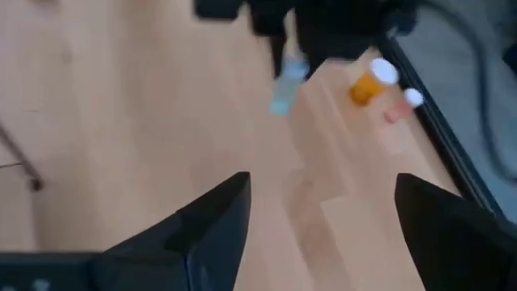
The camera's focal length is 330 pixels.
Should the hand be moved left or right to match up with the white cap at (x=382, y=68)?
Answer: right
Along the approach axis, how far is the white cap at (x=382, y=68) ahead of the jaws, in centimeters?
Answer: 38.1 cm
